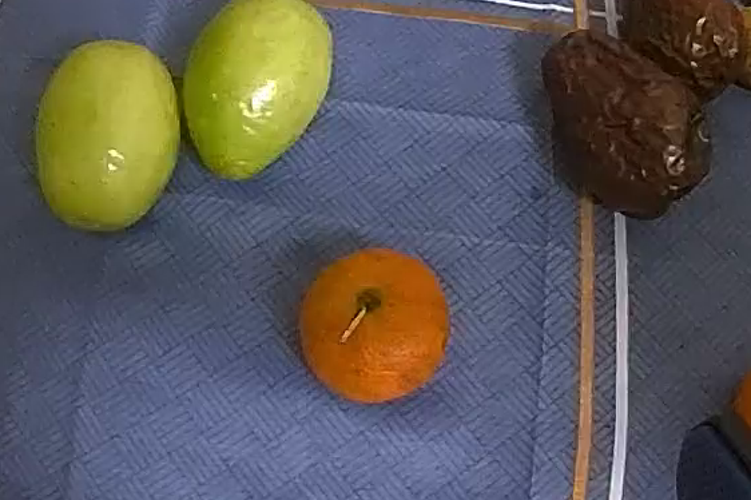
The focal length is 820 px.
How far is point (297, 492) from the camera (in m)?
0.192
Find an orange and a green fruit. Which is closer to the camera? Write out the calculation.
Orange: at (372, 309), depth ≈ 18.4 cm
Green fruit: at (261, 62), depth ≈ 20.7 cm
Compare the depths: 18.4 < 20.7
Closer: orange
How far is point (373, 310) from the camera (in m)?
0.184
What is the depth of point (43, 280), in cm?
21.9
